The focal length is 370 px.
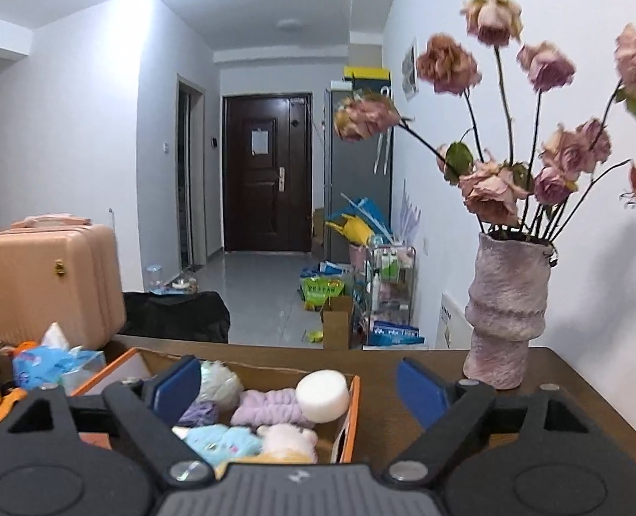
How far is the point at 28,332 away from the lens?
1.751 feet

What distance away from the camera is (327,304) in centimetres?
233.3

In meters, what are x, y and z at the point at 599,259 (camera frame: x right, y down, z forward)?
(0.499, -0.004, 0.523)

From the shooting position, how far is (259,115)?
14.745ft

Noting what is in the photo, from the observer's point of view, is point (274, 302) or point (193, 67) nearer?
point (274, 302)

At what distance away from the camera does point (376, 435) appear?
1.409 ft

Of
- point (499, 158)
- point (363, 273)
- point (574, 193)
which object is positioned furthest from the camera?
point (363, 273)

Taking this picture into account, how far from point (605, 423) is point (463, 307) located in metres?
0.895

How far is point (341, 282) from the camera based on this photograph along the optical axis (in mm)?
2792

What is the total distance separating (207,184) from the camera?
4206 mm

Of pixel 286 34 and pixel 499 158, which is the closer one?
pixel 499 158

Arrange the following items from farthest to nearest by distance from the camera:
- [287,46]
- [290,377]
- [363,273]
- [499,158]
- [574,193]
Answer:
[287,46]
[363,273]
[499,158]
[574,193]
[290,377]

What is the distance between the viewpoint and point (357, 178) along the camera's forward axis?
2.963 metres

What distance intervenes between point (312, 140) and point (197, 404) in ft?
14.569

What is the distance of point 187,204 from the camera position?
3727 millimetres

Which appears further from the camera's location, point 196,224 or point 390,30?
point 196,224

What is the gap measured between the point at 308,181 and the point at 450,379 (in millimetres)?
4260

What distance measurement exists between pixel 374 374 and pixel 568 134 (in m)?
0.454

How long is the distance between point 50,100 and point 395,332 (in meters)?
3.259

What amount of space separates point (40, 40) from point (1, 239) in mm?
3307

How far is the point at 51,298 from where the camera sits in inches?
20.44

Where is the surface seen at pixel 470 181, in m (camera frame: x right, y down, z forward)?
(0.160, -0.080, 0.363)

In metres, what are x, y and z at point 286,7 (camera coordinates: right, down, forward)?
(-0.264, -2.381, 2.953)
